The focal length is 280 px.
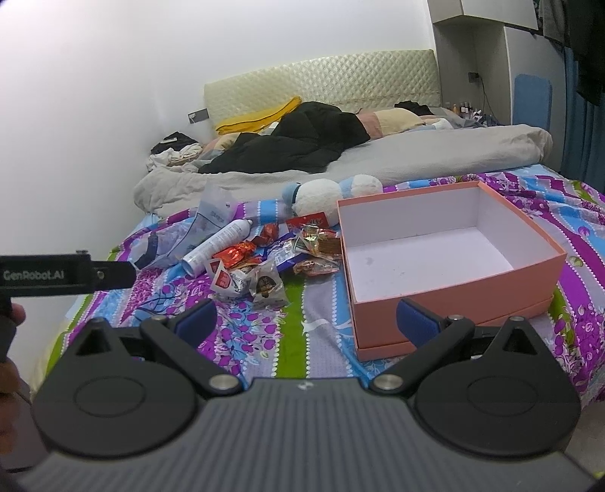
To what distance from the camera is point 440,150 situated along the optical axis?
878 mm

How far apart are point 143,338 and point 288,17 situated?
2.32 meters

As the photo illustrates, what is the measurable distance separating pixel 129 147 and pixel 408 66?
211.0 cm

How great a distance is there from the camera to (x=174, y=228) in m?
0.76

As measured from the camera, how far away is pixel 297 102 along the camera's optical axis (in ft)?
5.96

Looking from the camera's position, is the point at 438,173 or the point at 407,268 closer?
the point at 407,268

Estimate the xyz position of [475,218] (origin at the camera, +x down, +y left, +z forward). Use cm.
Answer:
(-3.7, -39.7, 58.2)

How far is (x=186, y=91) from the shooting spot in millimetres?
1938

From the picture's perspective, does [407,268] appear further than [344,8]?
No

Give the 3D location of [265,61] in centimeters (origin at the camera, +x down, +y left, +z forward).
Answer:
(-132.5, 32.3, 184.8)

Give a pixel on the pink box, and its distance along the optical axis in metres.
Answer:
(446, 261), 0.518 metres

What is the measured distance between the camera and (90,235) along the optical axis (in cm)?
118.5

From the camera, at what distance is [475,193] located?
551mm

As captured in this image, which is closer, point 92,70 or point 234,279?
point 234,279

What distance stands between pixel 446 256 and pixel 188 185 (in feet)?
2.94

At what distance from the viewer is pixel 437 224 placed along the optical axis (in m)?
0.60

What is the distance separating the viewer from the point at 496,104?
65.11 inches

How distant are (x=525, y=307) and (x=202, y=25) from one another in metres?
2.52
